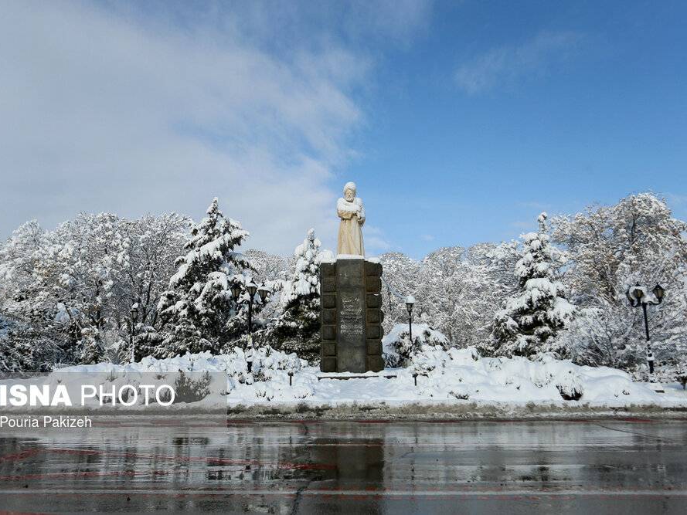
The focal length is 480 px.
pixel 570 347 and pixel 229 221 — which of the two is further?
pixel 229 221

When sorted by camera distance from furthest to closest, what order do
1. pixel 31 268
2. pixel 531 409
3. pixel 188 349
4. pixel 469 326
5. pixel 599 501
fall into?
pixel 469 326 → pixel 31 268 → pixel 188 349 → pixel 531 409 → pixel 599 501

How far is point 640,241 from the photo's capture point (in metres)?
35.0

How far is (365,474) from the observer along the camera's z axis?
643 cm

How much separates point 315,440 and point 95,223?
38.6 metres

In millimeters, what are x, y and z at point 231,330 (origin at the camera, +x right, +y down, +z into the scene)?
(-7090, 4602, 30411)

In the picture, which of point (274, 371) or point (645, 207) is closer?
point (274, 371)

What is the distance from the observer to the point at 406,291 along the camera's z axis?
182 feet

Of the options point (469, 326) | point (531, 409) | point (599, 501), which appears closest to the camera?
point (599, 501)

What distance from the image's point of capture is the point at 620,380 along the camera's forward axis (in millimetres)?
14376

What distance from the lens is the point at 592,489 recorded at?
5642 mm

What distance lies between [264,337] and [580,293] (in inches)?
907

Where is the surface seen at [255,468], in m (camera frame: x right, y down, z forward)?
(-1.26, 3.01, 6.86)

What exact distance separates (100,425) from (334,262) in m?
10.7

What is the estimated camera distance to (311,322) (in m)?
27.6

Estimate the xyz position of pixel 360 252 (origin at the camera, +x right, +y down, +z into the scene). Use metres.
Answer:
(0.72, -0.22, 20.31)

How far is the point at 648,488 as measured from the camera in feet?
18.8

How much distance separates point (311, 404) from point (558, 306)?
19.3 metres

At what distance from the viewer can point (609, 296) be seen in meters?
26.1

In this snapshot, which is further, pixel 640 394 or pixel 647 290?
pixel 647 290

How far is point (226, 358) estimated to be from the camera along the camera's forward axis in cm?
1814

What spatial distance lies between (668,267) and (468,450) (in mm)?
17888

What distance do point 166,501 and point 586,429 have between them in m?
9.07
